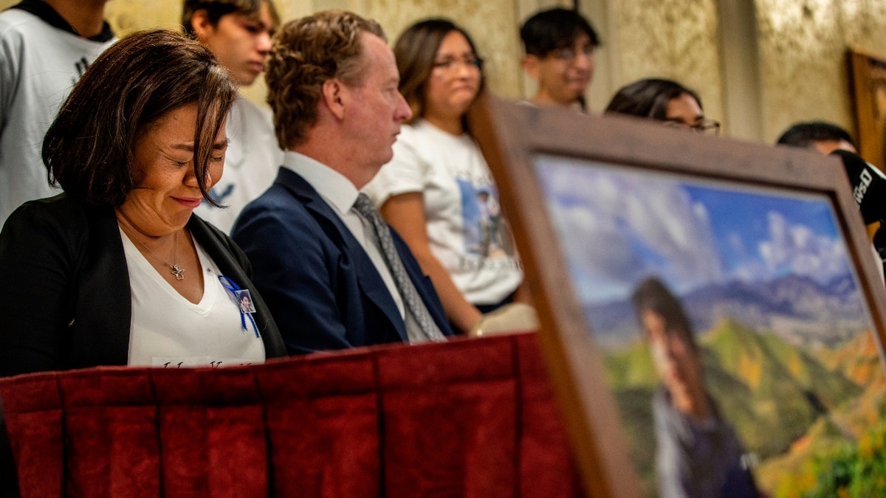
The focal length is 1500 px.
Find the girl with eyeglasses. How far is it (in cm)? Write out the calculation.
Pixel: (447, 178)
Opposite edges: (420, 21), (470, 327)
Apparent span = sqrt((470 - 420)^2 + (327 - 21)^2) = 310 px
True span ≈ 78.9 cm
Distance = focal length * true span / apparent span = 1500 * 78.9 / 310 = 381.8 cm
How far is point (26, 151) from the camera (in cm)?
305.2
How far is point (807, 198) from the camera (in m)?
2.285
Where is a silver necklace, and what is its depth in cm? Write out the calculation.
Pixel: (173, 264)
Opposite edges: (120, 225), (183, 270)
Apparent span = sqrt((183 - 120)^2 + (270 - 225)^2) = 77 px
True span ≈ 13.9 cm
Distance = focal length * true span / apparent span = 1500 * 13.9 / 77 = 270.8 cm
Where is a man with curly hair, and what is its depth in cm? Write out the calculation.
Pixel: (323, 194)
Opposite edges: (323, 13), (346, 346)
Apparent span = sqrt((346 - 323)^2 + (346 - 13)^2) = 334 px
True span ≈ 70.6 cm
Distance = focal length * true span / apparent span = 1500 * 70.6 / 334 = 317.1 cm
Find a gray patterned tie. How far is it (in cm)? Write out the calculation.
Pixel: (399, 273)
Opposite edges: (362, 193), (430, 339)
Apparent span = sqrt((430 - 362)^2 + (339 - 193)^2) = 161 px
True span ≈ 33.8 cm
Distance = focal length * true span / apparent span = 1500 * 33.8 / 161 = 314.9 cm
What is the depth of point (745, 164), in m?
2.184
